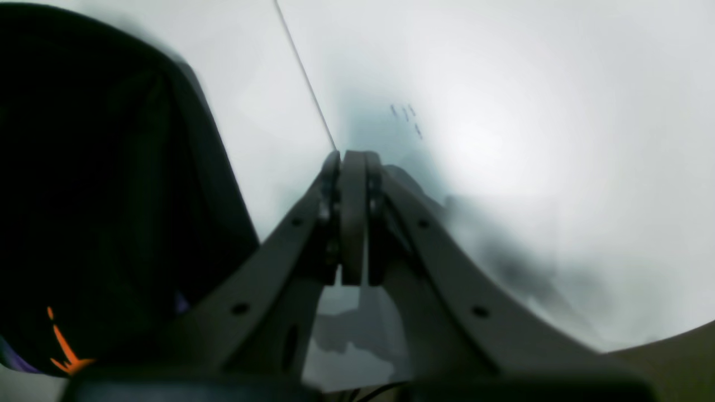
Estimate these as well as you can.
Input: Can you tell me which is farther away, the spot at x=578, y=138 or the spot at x=190, y=130?
Output: The spot at x=190, y=130
Input: Can you tell me which is farther away, the spot at x=691, y=76 or the spot at x=129, y=165?
Output: The spot at x=129, y=165
Input: Can you tell me which is farther away, the spot at x=264, y=262 or the spot at x=425, y=45?
Output: The spot at x=425, y=45
Input: need distance the spot at x=129, y=165 to the spot at x=691, y=76
Output: Approximately 24.1 cm
Input: In this picture, how far from the camera is the spot at x=295, y=59?
Output: Approximately 13.2 cm
Input: I need the actual distance from the spot at x=578, y=138 to the spot at x=295, y=59, not the on-screen one.
Output: Approximately 11.7 cm
Input: Could you tell me how far apart the spot at x=190, y=130 and the spot at x=264, y=262 really are?
Output: Approximately 10.9 cm
